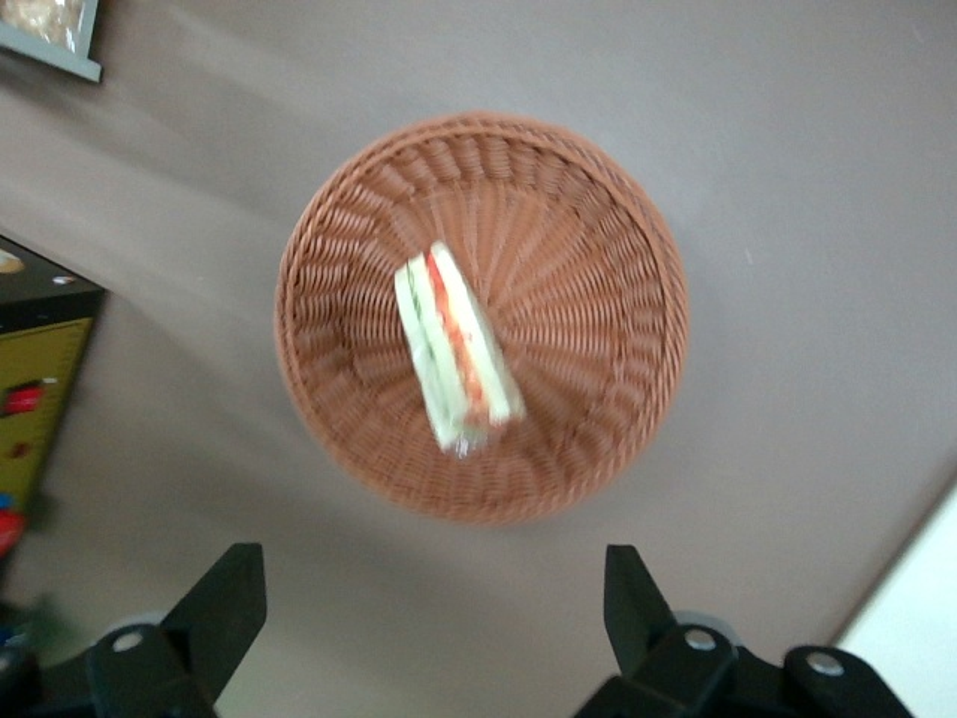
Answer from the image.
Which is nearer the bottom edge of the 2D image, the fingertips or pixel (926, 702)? Pixel (926, 702).
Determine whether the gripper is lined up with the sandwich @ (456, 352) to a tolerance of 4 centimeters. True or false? True.
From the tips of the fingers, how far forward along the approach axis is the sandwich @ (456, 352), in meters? 0.217 meters.
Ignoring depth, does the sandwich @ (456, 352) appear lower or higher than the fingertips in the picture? Higher.
